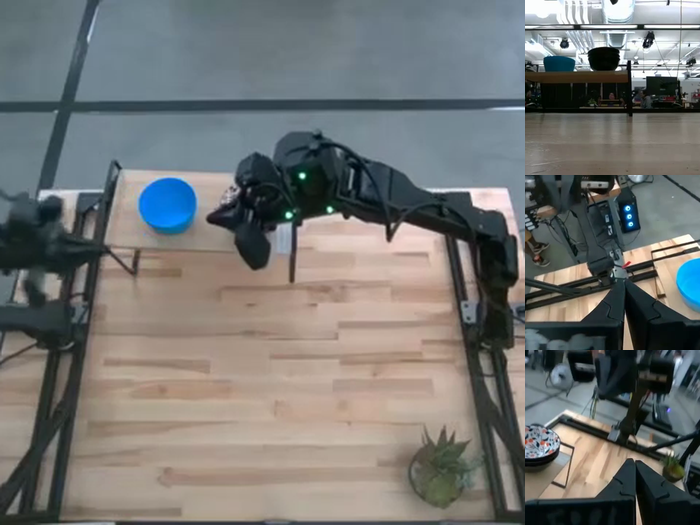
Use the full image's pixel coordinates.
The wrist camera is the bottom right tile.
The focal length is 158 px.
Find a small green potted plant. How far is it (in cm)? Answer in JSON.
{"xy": [672, 466], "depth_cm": 94.6}
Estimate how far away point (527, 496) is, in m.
0.349
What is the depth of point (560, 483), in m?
0.661
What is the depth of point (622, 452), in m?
1.079
